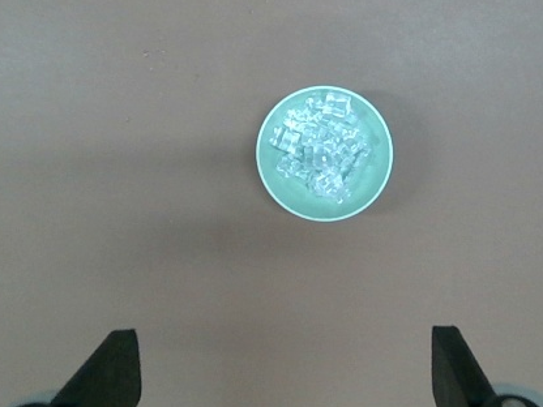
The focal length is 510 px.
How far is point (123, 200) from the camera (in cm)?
57.5
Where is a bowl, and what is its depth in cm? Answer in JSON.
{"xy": [376, 180], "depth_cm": 50.7}
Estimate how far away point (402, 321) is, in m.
0.570
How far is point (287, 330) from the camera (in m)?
0.582
